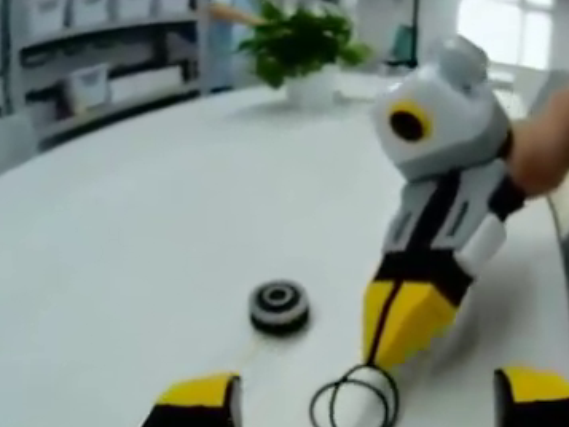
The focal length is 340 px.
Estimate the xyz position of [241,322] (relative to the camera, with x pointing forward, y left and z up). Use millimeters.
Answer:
(235, 33, -77)

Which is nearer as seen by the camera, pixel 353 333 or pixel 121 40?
pixel 353 333

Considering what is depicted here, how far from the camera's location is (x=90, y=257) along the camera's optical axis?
32.7cm

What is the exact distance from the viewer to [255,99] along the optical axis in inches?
45.51

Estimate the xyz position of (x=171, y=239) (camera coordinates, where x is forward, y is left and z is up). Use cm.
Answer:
(34.4, 12.0, -2.6)

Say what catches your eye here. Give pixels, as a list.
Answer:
- rings (354, 403)

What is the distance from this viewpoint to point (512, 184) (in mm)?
157

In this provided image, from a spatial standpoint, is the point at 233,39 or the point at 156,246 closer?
the point at 156,246

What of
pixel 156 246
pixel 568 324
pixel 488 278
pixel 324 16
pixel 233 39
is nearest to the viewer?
pixel 568 324

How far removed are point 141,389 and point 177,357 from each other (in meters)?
0.036

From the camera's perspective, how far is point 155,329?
233 millimetres

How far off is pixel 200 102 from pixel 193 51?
2.071 m

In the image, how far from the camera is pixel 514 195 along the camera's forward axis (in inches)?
6.22

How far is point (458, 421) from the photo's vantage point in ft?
0.466

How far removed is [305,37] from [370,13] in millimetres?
4740

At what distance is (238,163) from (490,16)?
508.8cm

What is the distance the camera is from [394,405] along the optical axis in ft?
0.517

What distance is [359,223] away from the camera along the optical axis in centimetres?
34.2
